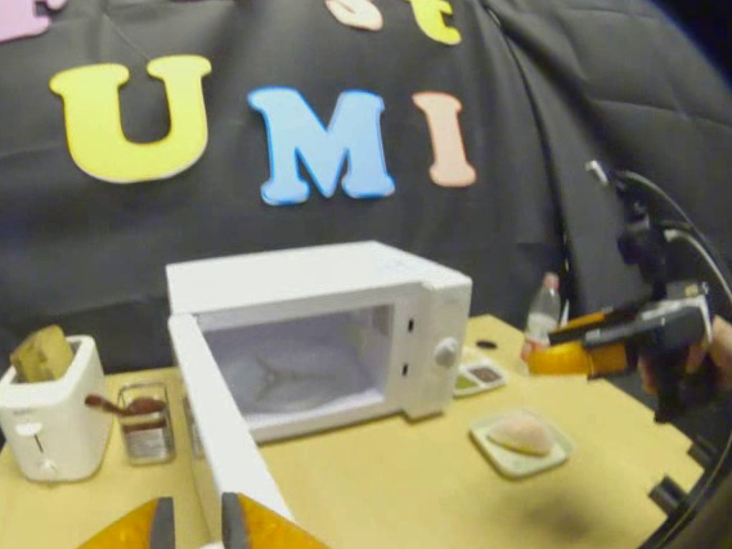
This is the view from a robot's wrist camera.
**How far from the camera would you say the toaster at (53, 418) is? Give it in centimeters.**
The distance between the lens and the toaster at (53, 418) is 37.7 cm.

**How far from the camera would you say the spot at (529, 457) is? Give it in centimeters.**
The distance between the lens and the spot at (529, 457) is 58.7 cm.

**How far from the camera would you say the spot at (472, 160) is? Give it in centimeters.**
The distance between the lens and the spot at (472, 160) is 118.9 cm.

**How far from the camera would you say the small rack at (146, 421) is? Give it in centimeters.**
The distance between the lens and the small rack at (146, 421) is 47.9 cm.

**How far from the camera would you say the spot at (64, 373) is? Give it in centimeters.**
The distance between the lens and the spot at (64, 373) is 46.3 cm.

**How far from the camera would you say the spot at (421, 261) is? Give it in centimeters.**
The distance between the lens and the spot at (421, 261) is 73.9 cm.

